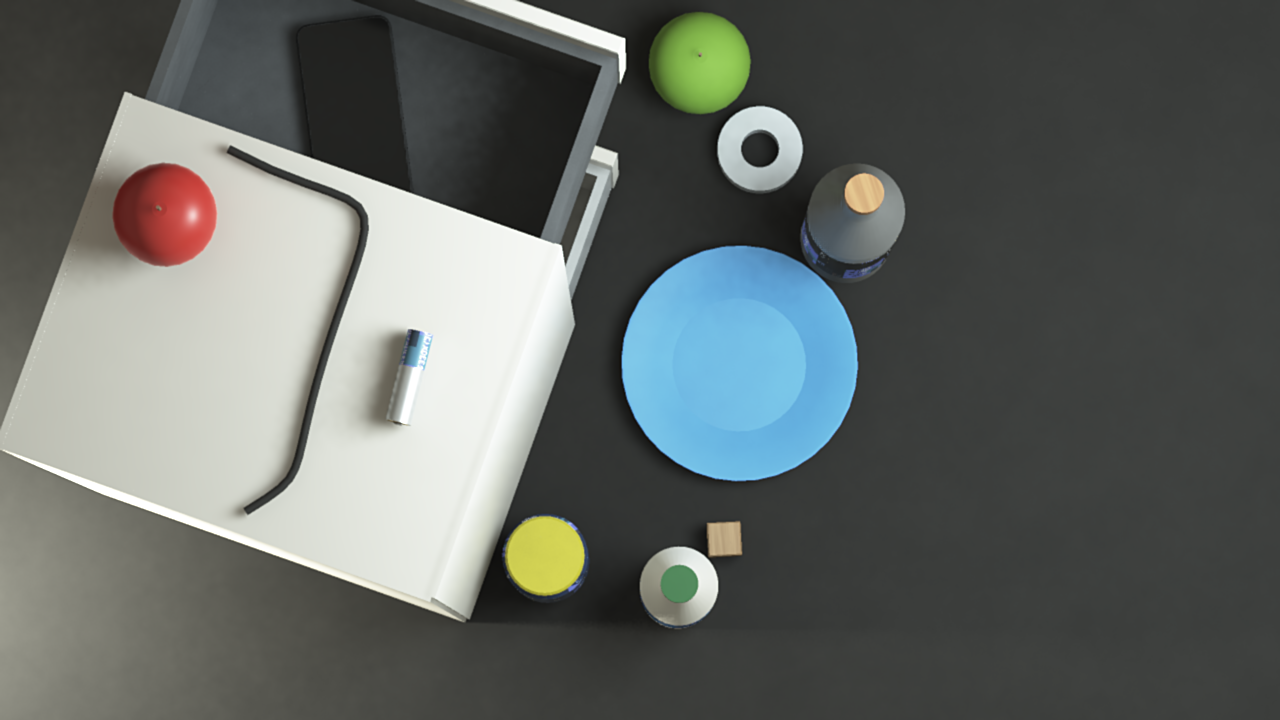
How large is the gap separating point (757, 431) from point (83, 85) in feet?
2.079

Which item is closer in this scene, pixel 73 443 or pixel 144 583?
pixel 73 443

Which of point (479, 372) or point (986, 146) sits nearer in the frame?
point (479, 372)

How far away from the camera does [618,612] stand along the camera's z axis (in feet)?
11.650

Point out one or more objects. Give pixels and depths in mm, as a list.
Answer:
- bottle (852, 222): 3340 mm
- jar (546, 558): 3435 mm

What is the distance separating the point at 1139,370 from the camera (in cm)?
356.8

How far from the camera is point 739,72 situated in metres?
3.526

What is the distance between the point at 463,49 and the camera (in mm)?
3142

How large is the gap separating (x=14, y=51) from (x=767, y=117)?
0.633 meters

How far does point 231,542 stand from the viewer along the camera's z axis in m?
3.556

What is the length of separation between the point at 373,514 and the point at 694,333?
0.652m

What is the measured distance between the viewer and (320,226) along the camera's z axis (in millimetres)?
2987

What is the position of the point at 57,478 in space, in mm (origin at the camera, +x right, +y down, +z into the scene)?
(-484, 98, 3561)

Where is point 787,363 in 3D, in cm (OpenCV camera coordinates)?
(12.3, 0.3, 356.4)

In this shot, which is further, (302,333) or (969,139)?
(969,139)

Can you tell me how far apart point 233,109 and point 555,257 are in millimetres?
305

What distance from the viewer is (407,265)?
2.985m

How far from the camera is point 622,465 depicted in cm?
356.1
